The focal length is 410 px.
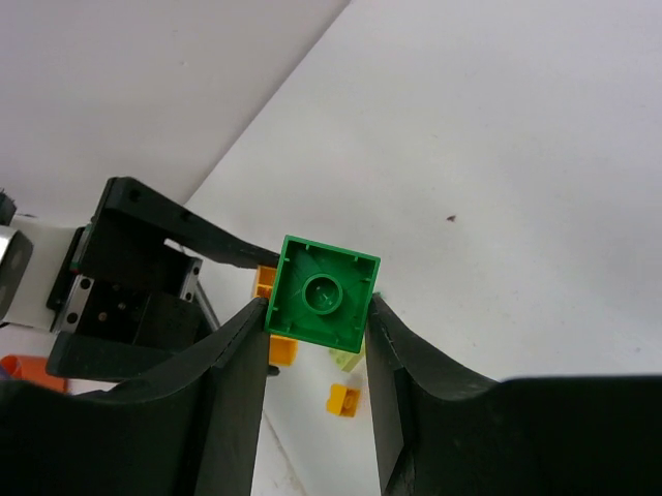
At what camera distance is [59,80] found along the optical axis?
63.5 cm

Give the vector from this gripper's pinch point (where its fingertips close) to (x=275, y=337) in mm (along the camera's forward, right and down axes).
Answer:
(101, -30, 34)

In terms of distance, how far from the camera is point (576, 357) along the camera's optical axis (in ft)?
1.190

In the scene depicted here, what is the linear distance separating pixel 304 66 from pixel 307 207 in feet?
1.079

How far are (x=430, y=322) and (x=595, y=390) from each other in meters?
0.433

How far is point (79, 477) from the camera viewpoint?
0.041 meters

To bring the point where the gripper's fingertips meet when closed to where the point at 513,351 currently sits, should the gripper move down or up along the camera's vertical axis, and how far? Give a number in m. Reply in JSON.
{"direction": "down", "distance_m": 0.079}

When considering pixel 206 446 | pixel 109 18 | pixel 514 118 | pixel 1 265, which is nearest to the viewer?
pixel 206 446

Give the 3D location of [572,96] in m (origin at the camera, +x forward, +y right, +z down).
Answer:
(0.456, 0.270, -0.174)

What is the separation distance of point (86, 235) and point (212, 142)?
0.637 meters

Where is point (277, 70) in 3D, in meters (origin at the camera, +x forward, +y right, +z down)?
(0.809, -0.110, -0.358)

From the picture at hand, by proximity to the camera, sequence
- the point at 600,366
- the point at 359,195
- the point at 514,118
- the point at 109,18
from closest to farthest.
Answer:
1. the point at 600,366
2. the point at 514,118
3. the point at 359,195
4. the point at 109,18

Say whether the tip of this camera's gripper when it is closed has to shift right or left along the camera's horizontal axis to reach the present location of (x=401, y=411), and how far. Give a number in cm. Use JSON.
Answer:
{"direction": "right", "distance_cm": 1.7}

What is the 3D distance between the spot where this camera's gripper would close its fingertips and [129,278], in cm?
15.7

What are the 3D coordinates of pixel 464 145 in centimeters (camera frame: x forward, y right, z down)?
(51.3, 16.6, -13.3)

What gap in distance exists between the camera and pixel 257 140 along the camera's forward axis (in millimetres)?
788

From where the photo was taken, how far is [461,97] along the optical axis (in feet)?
1.788

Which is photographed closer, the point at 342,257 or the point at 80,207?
the point at 342,257

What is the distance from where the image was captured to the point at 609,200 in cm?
39.5

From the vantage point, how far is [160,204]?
249 mm

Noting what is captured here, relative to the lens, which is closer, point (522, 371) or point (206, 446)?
point (206, 446)

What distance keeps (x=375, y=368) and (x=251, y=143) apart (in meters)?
0.746

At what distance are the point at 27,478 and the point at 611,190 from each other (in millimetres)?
477

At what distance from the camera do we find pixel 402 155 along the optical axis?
0.564 meters

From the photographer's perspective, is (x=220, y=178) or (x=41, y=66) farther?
(x=220, y=178)

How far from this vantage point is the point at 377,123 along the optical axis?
24.32 inches

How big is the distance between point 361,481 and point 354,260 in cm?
38.2
